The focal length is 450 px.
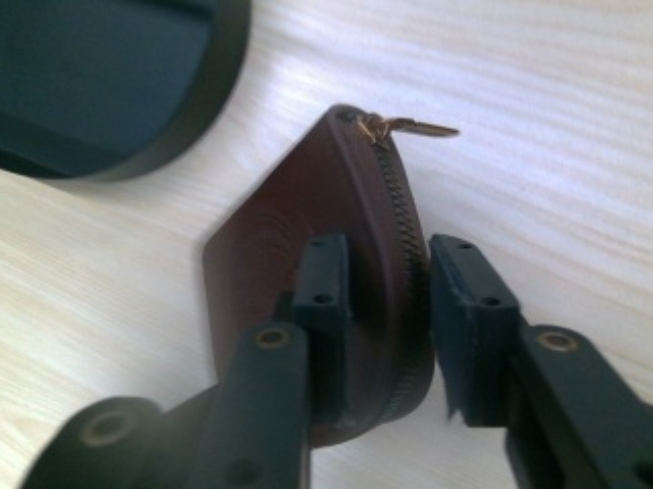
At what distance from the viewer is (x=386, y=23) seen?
0.181 m

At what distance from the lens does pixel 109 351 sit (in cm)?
22.3

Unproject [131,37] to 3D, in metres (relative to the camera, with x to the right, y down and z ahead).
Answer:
(-0.088, -0.094, 0.204)

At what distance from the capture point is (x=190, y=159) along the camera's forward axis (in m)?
0.205

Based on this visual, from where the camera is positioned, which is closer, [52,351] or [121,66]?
[121,66]

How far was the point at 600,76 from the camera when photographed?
16.5cm

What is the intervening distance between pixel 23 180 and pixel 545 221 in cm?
24.4

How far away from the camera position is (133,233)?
21.5 cm

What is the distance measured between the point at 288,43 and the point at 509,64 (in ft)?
0.301

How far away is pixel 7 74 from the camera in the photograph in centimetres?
22.1

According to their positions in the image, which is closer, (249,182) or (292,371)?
(292,371)

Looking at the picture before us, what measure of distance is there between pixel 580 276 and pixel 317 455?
0.457ft

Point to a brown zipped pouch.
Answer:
[325,214]

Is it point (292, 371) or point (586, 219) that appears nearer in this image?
point (292, 371)

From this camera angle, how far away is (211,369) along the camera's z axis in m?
0.210

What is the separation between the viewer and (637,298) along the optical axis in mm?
169

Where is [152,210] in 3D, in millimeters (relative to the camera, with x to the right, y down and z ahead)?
(-81, -16, 211)
